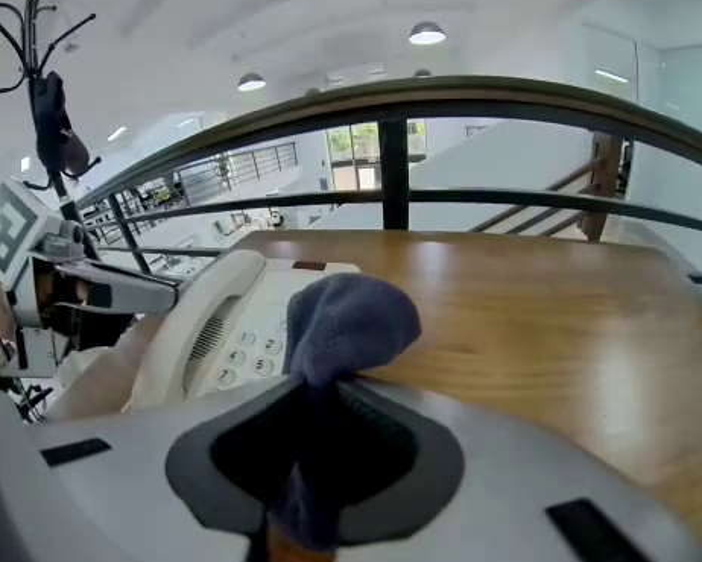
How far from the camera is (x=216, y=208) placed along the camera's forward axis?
26.59 inches

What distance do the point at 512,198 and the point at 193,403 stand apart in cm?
60.9

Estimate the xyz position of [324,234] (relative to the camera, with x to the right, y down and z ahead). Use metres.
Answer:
(-0.056, -0.100, 0.489)

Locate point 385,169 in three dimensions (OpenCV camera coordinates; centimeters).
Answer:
(8.1, -24.6, 47.9)

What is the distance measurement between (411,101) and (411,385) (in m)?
0.466

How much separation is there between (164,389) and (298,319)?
14.1 centimetres

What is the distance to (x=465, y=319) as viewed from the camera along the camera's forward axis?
0.841ft

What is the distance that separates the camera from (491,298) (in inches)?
10.97

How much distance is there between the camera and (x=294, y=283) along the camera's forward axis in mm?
227

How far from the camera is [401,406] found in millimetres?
76

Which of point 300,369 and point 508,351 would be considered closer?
point 300,369

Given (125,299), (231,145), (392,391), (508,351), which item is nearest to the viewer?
(392,391)

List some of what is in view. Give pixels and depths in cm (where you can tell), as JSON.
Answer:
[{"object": "dark metal railing", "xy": [392, 157], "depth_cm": 45.9}, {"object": "dark blue cloth", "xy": [342, 315], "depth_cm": 11.5}, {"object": "black coat stand", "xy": [41, 66]}]

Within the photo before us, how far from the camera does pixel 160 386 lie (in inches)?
5.63

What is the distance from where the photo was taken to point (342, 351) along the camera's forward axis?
0.107 meters

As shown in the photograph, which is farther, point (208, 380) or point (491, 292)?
point (491, 292)

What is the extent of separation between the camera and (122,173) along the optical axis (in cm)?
66.6

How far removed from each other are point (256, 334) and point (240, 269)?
0.246 feet
